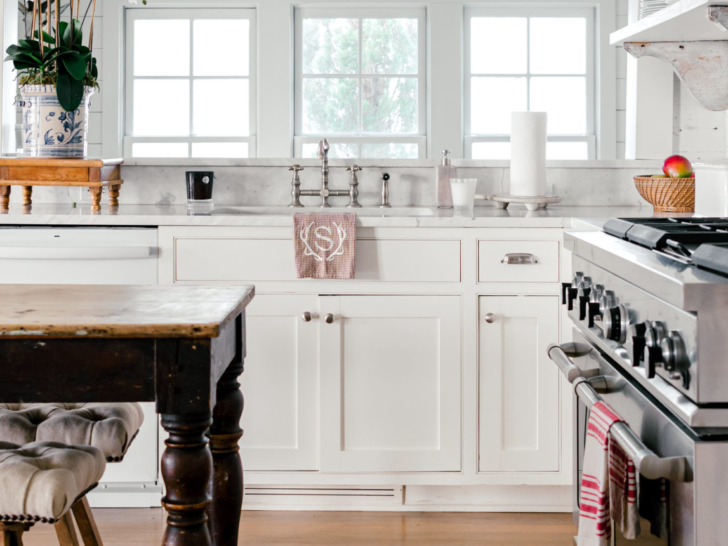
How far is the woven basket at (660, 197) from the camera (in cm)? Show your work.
Edge pixels: (633, 183), (694, 183)
True size ≈ 19.3 cm
Size in the image = 694 - 633 = 61 px
Focal length ≈ 1110 px
Depth = focal length · true size / size in the image = 1110 · 19.3 / 61 = 351.2 cm
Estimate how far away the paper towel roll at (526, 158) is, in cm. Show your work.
Edge pixels: (528, 111), (528, 196)
True size ≈ 31.4 cm
Size in the image = 196 - 111 = 85 px
Depth = focal length · true size / size in the image = 1110 · 31.4 / 85 = 410.0 cm
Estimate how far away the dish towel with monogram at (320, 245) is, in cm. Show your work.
Edge pixels: (323, 212), (323, 278)
True size ≈ 21.9 cm
Size in the image = 278 - 212 = 66 px
Depth = focal length · true size / size in the image = 1110 · 21.9 / 66 = 368.3 cm
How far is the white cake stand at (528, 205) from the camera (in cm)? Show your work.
Edge pixels: (486, 197), (560, 198)
True size ≈ 27.1 cm
Size in the image = √((560 - 486)² + (198 - 197)²) = 74 px
Depth = focal length · true size / size in the image = 1110 · 27.1 / 74 = 406.5 cm
